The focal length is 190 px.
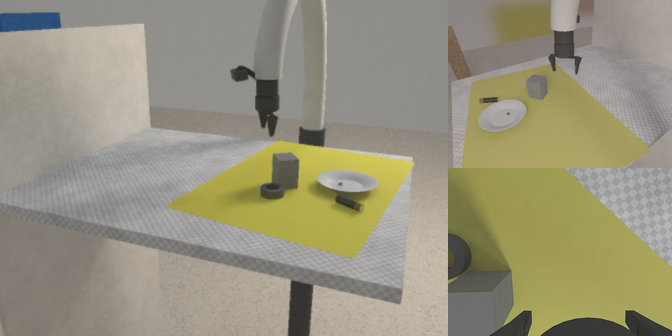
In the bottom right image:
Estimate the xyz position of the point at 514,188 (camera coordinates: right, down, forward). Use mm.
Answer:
(-56, -78, 237)

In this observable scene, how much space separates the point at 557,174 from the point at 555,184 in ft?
0.04

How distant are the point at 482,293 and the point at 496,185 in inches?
5.22

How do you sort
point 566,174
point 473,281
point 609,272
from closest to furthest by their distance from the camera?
1. point 473,281
2. point 566,174
3. point 609,272

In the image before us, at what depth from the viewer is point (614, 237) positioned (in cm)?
24.7

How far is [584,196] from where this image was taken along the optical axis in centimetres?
23.8

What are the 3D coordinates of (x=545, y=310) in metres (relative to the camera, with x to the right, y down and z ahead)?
(-0.020, 0.080, 0.266)

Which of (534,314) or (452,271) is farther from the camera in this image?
(534,314)

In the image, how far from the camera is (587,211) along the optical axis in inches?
9.51

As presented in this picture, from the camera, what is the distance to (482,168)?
233mm

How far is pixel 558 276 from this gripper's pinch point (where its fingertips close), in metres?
0.11

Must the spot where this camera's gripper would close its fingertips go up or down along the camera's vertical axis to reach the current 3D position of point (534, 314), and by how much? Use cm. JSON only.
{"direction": "down", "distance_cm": 3.7}

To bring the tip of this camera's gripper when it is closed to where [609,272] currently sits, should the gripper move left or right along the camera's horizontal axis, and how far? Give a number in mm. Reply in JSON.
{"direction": "right", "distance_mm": 51}

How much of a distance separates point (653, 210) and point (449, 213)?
0.26 m

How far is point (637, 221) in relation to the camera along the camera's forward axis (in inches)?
9.60

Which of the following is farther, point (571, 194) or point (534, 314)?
point (534, 314)

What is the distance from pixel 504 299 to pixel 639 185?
0.21 meters

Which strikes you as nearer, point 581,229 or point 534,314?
point 581,229

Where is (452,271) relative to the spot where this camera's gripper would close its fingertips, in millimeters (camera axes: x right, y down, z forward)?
(-147, -26, 87)

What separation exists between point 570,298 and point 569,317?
29 mm

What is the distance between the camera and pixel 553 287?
260mm

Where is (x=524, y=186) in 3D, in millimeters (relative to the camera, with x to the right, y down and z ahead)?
(-44, -81, 236)

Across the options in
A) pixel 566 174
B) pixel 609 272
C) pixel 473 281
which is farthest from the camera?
pixel 609 272

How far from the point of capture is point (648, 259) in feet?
0.83

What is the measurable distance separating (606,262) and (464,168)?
0.696 ft

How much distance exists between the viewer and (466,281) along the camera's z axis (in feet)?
0.70

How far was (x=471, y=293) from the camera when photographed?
0.18 meters
